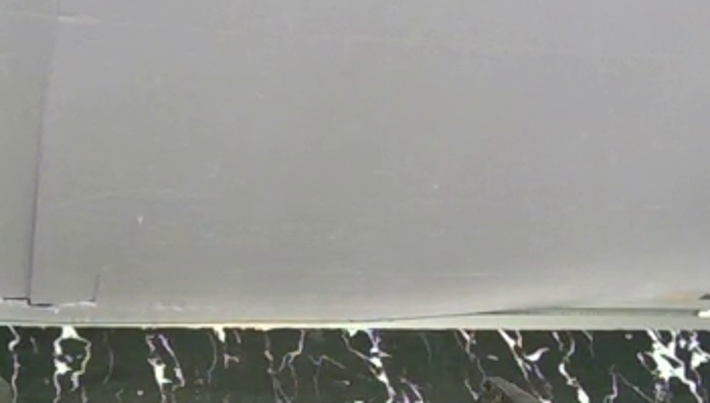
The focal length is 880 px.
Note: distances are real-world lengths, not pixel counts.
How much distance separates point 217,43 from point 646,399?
1.434ft

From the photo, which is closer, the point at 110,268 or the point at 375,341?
the point at 110,268

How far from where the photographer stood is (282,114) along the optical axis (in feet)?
1.650

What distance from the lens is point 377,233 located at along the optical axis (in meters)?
0.602

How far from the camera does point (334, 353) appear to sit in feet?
2.035

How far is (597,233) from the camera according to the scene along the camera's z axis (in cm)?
67.4

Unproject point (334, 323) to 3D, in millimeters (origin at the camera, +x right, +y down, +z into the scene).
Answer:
(-16, 89, 640)

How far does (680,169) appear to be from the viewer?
2.110ft

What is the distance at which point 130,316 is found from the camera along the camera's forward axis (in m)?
0.584

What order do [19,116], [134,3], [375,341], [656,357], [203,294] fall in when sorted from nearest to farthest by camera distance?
[134,3] < [19,116] < [203,294] < [375,341] < [656,357]

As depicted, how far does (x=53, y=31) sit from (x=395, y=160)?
224mm

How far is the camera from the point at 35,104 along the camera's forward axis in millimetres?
453

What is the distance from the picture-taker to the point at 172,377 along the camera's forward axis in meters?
0.565

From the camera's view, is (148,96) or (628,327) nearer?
(148,96)

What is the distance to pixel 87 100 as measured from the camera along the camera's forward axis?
18.11 inches

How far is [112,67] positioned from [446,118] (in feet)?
0.664

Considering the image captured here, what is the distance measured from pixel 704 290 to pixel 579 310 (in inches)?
4.93

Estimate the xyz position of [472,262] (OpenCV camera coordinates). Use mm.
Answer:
(84, 46, 656)

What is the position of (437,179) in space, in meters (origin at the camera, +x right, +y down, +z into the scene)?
(0.051, -0.013, 0.581)

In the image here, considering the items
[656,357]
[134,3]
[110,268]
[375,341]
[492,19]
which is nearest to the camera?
[134,3]

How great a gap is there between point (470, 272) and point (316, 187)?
6.57 inches

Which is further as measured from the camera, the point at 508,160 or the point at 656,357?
the point at 656,357

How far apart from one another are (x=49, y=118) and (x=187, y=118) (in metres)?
0.075
